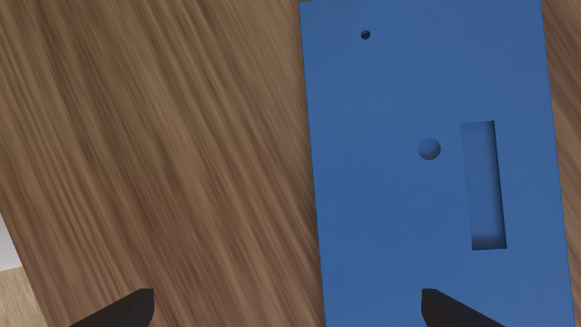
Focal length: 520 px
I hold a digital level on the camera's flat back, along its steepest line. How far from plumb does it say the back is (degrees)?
77
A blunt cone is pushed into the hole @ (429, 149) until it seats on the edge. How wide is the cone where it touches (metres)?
0.01
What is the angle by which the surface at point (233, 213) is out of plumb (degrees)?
90
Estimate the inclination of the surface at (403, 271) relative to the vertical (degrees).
90
